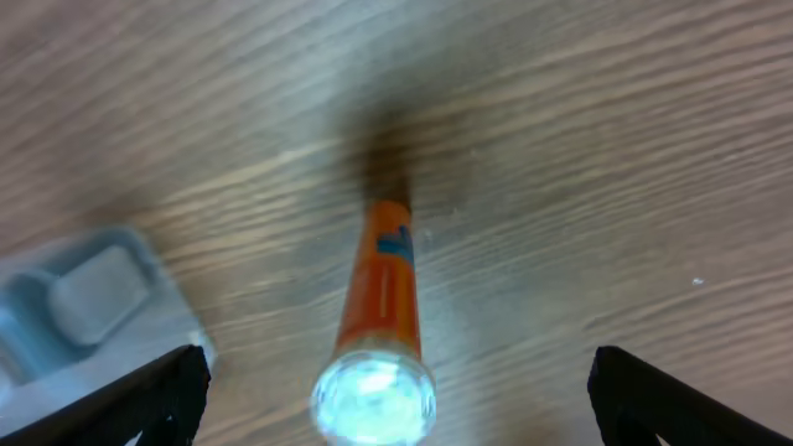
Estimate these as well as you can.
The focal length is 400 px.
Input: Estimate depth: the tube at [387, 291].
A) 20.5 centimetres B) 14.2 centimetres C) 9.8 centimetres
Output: B
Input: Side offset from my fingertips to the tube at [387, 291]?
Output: 0.2 centimetres left
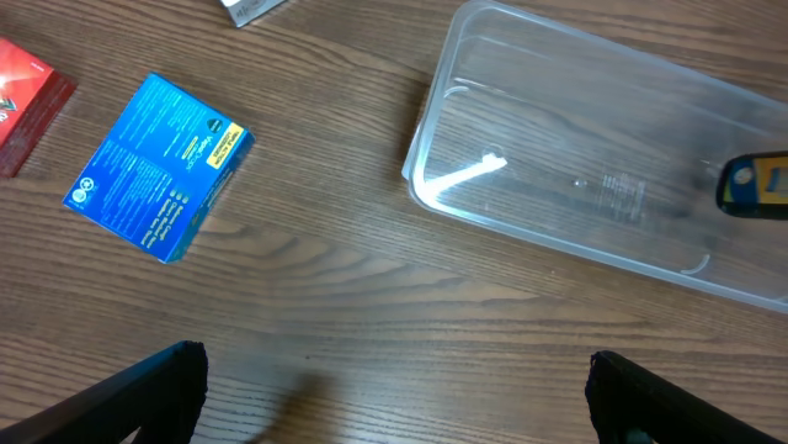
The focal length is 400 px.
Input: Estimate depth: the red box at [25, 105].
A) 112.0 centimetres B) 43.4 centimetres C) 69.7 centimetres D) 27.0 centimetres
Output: D
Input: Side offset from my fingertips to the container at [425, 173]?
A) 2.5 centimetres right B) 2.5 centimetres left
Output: A
